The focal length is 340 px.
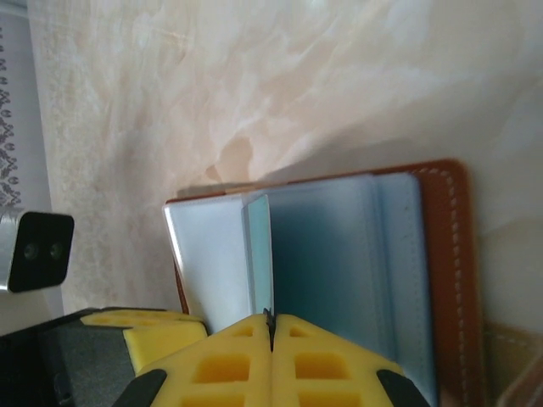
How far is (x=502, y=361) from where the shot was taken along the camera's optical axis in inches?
3.15

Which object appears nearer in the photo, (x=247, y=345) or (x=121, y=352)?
(x=247, y=345)

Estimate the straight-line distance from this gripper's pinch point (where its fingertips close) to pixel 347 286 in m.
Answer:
0.028

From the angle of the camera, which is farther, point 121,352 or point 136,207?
point 136,207

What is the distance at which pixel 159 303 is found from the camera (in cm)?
23.7

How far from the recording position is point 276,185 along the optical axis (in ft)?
0.438

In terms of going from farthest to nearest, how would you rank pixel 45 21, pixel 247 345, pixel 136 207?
1. pixel 45 21
2. pixel 136 207
3. pixel 247 345

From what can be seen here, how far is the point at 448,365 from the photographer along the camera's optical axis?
87 mm

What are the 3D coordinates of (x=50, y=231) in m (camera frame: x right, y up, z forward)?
(-0.124, -0.014, 0.185)

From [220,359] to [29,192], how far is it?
0.665 m

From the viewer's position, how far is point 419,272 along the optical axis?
0.292ft

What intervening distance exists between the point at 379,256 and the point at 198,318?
11.7cm

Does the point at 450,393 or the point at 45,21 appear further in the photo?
the point at 45,21

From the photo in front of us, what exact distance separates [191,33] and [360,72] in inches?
4.38

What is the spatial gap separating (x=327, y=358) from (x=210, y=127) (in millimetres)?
128

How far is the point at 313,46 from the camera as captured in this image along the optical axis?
0.115 meters

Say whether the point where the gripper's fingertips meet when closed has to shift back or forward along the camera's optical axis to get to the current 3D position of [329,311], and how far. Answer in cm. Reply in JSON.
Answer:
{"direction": "forward", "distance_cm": 1.8}

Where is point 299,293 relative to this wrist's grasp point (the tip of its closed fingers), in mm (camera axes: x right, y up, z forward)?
(10, 4, 27)

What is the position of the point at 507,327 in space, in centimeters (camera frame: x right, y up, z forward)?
(5.6, -2.9, 7.9)

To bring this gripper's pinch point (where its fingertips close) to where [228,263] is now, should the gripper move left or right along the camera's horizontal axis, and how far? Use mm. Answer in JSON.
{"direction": "left", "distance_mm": 20}

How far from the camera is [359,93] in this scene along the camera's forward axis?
0.103 m

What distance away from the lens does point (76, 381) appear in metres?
0.152

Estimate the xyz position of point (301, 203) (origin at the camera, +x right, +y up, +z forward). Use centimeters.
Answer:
(1.0, 0.1, 11.5)

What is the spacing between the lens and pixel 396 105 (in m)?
0.095

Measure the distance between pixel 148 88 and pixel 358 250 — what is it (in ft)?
0.607

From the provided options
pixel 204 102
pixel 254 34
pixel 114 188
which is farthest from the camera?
pixel 114 188

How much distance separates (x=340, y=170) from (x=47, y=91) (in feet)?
1.752
